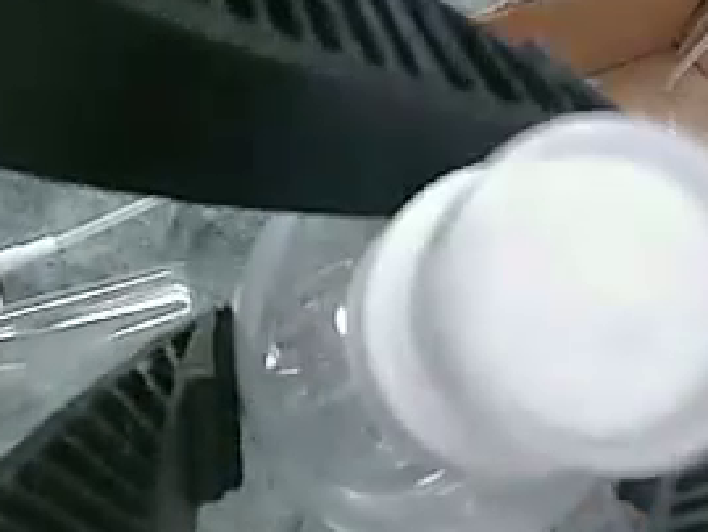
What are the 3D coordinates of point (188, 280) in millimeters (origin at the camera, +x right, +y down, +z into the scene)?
(-43, 4, 314)

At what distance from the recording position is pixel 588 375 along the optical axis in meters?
0.067

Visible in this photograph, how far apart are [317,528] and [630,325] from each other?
0.735 ft

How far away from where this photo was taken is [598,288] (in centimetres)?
6.8

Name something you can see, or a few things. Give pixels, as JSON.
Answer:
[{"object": "clear bottle", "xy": [301, 401]}]

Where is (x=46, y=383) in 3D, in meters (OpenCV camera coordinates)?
(-0.071, 0.026, 0.282)

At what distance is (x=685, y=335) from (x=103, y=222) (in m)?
0.264

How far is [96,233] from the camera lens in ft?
1.034

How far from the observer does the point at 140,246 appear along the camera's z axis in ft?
1.040

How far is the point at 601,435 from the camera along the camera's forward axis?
6.7cm

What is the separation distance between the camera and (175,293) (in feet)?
1.015

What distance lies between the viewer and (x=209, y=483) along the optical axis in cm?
12.3

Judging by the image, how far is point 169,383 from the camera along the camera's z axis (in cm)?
11.9
